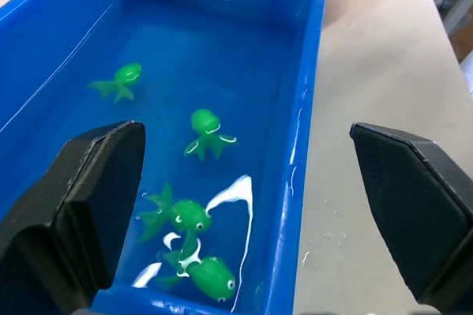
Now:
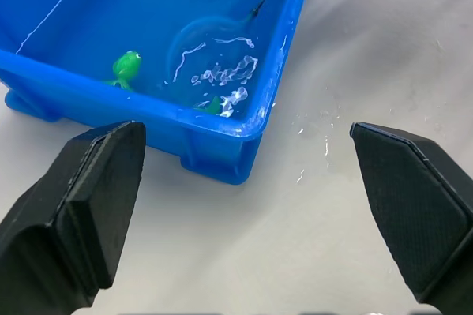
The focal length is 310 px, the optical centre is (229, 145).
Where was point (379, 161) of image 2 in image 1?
on the gripper
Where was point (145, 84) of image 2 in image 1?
hidden
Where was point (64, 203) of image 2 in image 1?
on the gripper
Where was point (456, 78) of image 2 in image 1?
hidden
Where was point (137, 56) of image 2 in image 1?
hidden
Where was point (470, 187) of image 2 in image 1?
on the gripper
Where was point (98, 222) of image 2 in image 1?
on the gripper
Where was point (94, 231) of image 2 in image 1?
on the gripper
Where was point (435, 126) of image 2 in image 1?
hidden
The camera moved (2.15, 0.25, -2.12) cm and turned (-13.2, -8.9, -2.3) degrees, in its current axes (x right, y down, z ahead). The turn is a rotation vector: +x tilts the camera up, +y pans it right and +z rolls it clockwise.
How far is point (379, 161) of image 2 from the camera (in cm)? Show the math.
Same point in image 1: it moves with the camera, so can't triangulate
Depth ~ 8.3 cm
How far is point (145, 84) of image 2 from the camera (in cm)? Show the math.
Same point in image 1: hidden, so can't triangulate
Depth ~ 23.5 cm
